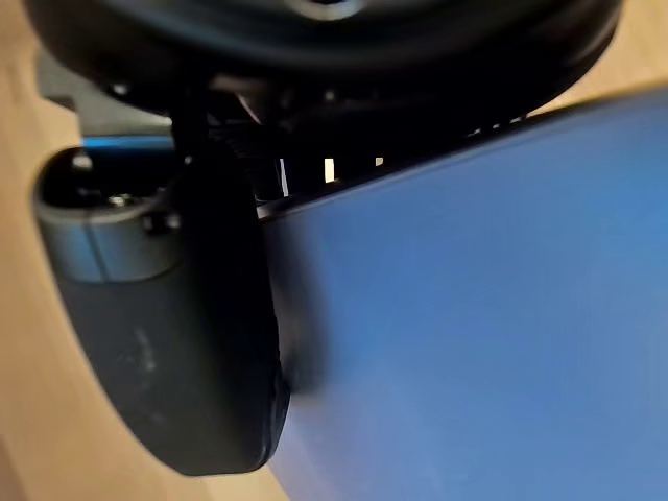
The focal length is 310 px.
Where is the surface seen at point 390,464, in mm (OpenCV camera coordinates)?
(15, 64, 95)

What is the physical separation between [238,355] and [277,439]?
0.110 ft

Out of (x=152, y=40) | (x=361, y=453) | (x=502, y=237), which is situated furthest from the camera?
(x=361, y=453)

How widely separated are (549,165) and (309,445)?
0.109 m

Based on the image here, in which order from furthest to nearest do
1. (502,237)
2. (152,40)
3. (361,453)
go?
(361,453) → (502,237) → (152,40)

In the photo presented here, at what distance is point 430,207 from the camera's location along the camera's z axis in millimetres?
64

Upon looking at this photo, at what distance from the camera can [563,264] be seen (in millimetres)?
61

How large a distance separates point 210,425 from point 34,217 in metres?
0.050

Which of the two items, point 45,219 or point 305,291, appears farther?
point 305,291

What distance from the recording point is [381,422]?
0.286ft

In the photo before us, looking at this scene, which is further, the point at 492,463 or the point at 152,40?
the point at 492,463

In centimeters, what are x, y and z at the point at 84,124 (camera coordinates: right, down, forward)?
(-4.3, -2.1, 5.2)

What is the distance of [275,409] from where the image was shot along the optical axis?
8.2cm

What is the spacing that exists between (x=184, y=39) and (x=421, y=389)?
0.082 meters

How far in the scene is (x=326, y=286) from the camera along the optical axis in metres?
0.075

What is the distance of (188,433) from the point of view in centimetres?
6.7

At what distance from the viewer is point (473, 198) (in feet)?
0.199

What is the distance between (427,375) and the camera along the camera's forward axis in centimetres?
7.4

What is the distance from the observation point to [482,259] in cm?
6.9

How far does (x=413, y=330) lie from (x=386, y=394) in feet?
0.075

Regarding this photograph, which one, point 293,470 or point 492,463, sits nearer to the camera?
point 492,463

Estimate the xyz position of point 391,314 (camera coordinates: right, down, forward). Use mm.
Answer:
(12, 14, 70)

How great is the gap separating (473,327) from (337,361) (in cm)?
3.5
